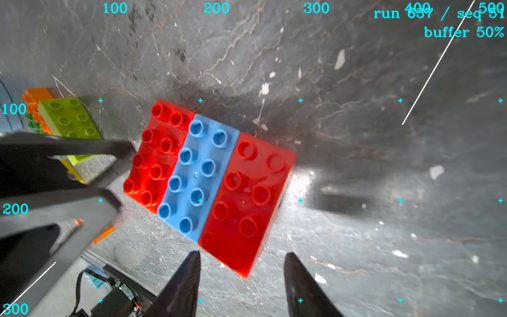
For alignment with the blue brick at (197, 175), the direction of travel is left.
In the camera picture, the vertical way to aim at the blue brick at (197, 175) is up.
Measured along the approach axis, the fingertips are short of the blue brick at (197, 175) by 2.2 cm.
